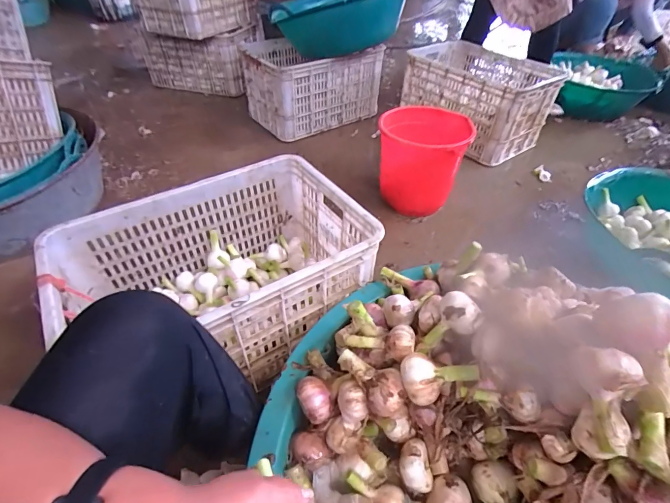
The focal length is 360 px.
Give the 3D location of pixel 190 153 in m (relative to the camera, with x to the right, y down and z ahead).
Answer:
(-0.616, -0.419, 1.519)

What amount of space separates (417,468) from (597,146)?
187.2 cm

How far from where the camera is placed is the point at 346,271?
652 millimetres

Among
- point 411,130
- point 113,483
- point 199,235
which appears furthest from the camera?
point 411,130

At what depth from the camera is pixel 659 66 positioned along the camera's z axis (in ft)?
6.236

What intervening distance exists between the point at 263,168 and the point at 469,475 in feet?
2.309

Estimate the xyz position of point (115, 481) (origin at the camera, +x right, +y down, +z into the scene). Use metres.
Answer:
(-0.176, 0.184, 0.285)

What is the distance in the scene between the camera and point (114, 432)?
1.118 ft

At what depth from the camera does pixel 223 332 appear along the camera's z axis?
23.43 inches

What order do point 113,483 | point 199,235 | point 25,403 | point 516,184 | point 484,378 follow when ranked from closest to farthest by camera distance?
point 113,483
point 25,403
point 484,378
point 199,235
point 516,184

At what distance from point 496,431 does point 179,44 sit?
2106 millimetres

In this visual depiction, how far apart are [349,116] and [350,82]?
0.142 meters

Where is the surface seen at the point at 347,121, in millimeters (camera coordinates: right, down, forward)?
(58, -599, 1638)

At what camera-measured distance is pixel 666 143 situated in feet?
5.207

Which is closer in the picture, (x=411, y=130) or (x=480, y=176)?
(x=411, y=130)

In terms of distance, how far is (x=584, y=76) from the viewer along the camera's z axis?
5.623 ft

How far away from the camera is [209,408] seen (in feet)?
1.370

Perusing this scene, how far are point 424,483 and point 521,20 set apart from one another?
1.862 meters

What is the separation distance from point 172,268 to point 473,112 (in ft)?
3.933

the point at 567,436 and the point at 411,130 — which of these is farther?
the point at 411,130

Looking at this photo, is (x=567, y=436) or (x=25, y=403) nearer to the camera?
(x=25, y=403)

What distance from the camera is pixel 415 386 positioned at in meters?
0.419

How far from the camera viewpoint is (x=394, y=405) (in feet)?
1.427
